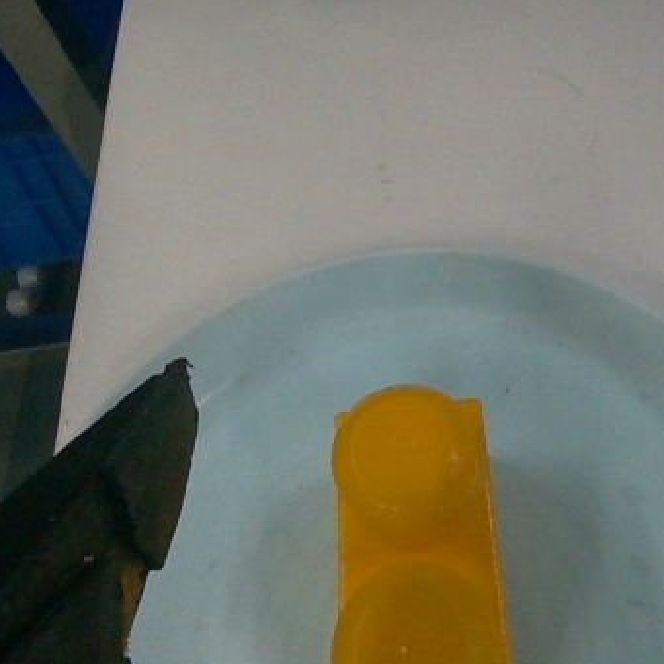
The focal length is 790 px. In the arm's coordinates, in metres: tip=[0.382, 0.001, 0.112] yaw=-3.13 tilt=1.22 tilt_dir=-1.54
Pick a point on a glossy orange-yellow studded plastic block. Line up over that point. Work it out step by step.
Glossy orange-yellow studded plastic block: pixel (416, 526)
Where the gripper would land: (523, 601)
Gap right in the image ~ -0.017 m
Gap up in the image ~ 0.000 m
Image right, in the arm's axes = (cos(yaw), sin(yaw)) = (cos(-3.13), sin(-3.13)) = (-1.000, -0.012)
Image up, in the arm's axes = (-sin(yaw), cos(yaw)) = (0.012, -1.000)
Move = gap right * image right + gap up * image up = -0.017 * (-1.000, -0.012) + 0.000 * (0.012, -1.000) = (0.017, 0.000) m
New position = tip + move = (0.382, 0.001) + (0.017, 0.000) = (0.399, 0.001) m
Length of the move = sqrt(0.017**2 + 0.000**2) = 0.017 m
Lined up before moving (within 0.02 m)? 0.017 < 0.02, so yes
